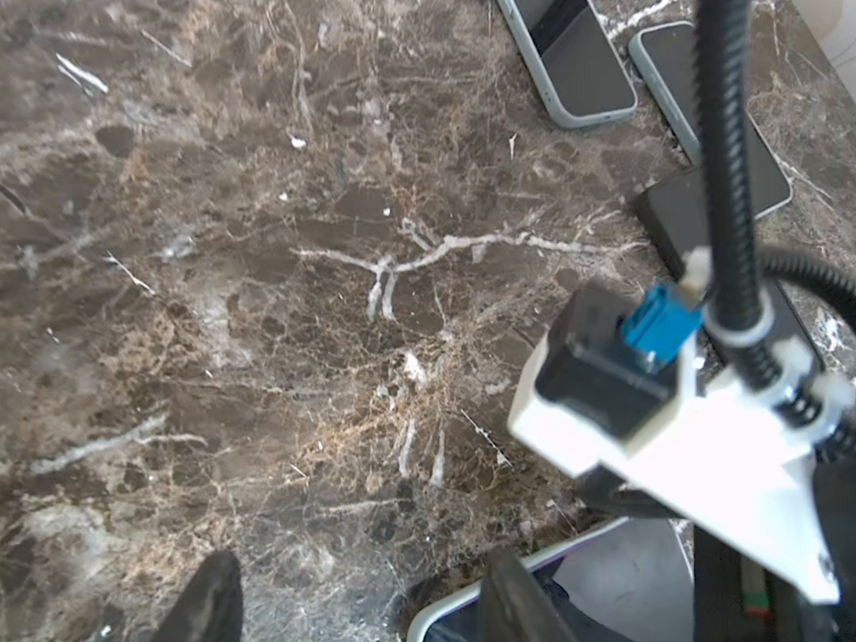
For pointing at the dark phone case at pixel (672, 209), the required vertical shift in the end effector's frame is down.
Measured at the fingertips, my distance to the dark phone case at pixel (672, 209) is 33.1 centimeters.
